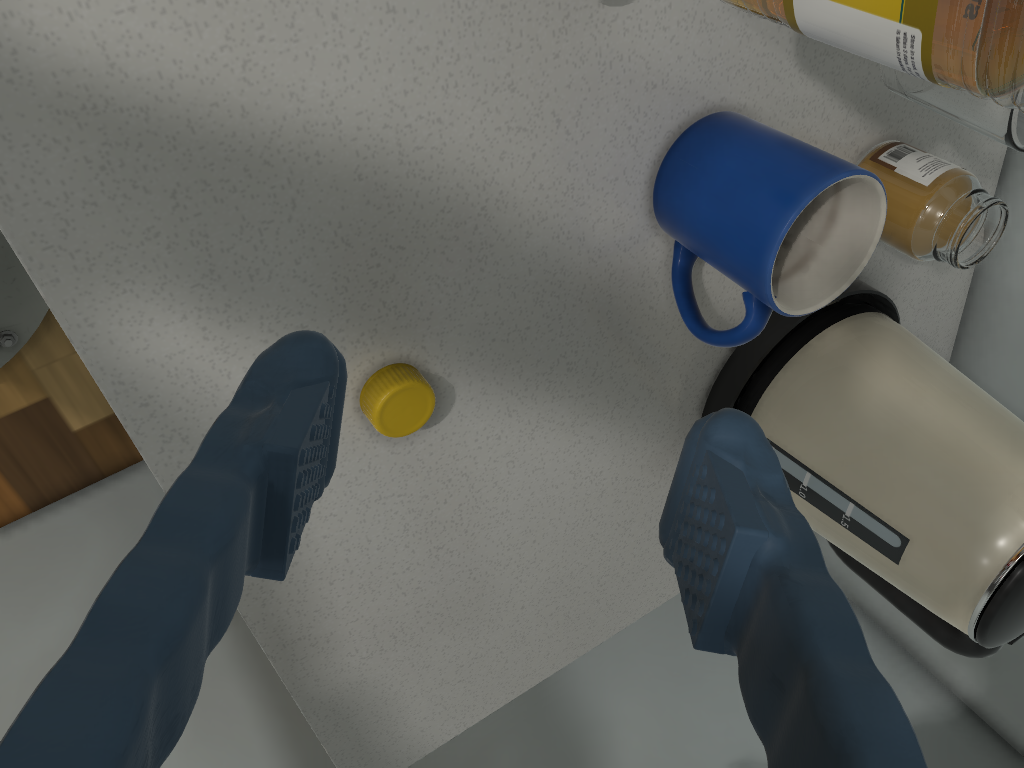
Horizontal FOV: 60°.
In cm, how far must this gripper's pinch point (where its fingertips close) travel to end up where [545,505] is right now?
42.7

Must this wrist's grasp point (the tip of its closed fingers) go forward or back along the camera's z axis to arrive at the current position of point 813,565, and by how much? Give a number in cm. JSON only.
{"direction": "back", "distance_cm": 3.8}

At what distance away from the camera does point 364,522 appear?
20.23 inches

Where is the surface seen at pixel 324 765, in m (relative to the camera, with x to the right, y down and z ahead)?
(-0.225, 0.459, 1.065)

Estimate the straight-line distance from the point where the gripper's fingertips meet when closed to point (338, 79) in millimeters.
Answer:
242

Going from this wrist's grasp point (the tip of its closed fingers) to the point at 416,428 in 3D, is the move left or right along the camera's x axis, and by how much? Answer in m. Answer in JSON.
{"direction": "left", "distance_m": 0.050}

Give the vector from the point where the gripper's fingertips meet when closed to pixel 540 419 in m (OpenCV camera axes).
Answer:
(0.018, 0.009, 0.370)

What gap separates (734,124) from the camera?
463 mm

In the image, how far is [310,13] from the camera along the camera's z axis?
0.342m

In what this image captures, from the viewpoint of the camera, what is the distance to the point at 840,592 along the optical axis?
0.132 m

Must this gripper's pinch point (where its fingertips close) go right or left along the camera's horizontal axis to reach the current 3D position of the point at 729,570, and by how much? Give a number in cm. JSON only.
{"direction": "right", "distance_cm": 3.6}

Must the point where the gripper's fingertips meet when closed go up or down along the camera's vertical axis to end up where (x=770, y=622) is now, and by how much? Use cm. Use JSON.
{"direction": "down", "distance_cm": 2.2}

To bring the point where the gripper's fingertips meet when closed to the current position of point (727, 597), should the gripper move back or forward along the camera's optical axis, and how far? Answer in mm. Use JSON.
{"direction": "back", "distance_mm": 31}

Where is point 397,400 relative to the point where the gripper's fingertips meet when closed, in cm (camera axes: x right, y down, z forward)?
(-5.8, -0.4, 27.5)

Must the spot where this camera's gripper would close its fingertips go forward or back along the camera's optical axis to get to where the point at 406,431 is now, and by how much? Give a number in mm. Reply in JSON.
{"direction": "forward", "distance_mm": 290}

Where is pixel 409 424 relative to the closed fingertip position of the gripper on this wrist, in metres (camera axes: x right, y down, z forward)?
(-0.053, 0.008, 0.288)

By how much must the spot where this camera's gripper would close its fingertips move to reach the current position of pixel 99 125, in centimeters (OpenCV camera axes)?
(-15.1, -10.8, 14.8)

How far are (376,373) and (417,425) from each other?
0.036 metres

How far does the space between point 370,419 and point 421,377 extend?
0.034m

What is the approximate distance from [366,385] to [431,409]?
0.036 meters
